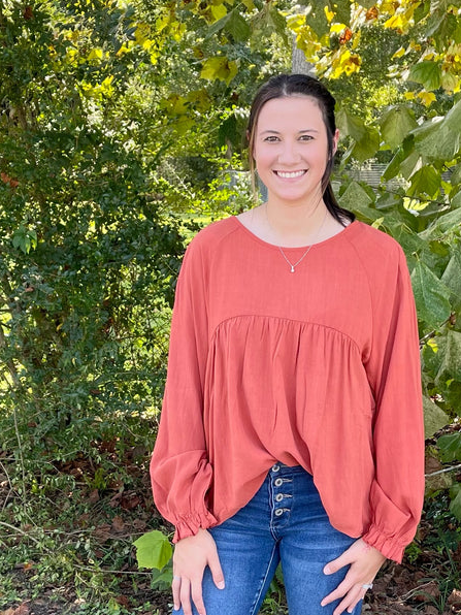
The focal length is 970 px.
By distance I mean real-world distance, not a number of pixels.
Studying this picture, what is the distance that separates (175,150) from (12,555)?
1879mm

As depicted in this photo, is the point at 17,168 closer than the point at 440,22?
No

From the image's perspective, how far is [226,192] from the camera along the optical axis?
4.59 meters

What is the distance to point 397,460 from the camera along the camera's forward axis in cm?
210

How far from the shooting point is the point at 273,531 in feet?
6.99

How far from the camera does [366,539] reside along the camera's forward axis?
209cm

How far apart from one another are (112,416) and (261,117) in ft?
7.75

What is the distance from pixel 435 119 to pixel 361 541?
1.25 m

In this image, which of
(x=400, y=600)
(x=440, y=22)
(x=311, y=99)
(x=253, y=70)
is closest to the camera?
(x=311, y=99)

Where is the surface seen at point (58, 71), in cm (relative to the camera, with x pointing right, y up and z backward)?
(-73, 100, -414)

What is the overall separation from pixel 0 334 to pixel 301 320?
2.48 metres

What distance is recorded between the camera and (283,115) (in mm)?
2064

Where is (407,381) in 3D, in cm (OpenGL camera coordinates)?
(39, -16, -211)

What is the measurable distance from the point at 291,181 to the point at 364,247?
22 cm

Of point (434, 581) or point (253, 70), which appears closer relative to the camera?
point (434, 581)

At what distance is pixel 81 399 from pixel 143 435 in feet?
1.34

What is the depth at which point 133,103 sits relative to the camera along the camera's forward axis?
4.31 m

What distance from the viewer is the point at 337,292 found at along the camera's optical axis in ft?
6.75

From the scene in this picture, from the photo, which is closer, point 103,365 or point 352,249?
point 352,249

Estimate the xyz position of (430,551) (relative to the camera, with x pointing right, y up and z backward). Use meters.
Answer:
(0.86, -1.05, -4.17)

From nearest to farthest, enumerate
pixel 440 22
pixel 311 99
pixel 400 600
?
pixel 311 99 < pixel 440 22 < pixel 400 600

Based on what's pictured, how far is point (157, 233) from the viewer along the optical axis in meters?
4.12

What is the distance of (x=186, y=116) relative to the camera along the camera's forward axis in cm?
359
